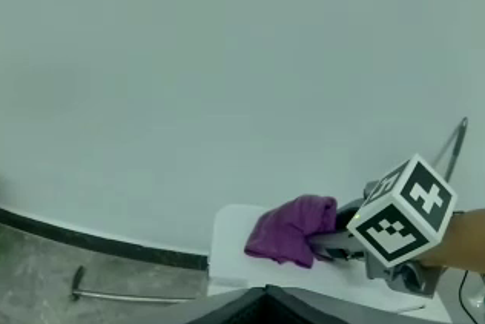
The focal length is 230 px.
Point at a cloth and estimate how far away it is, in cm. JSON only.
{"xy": [292, 231], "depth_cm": 32.9}
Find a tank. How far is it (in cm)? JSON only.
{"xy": [232, 252], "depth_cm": 32.3}
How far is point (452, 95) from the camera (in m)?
0.533
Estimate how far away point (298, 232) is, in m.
0.328
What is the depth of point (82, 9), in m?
0.378
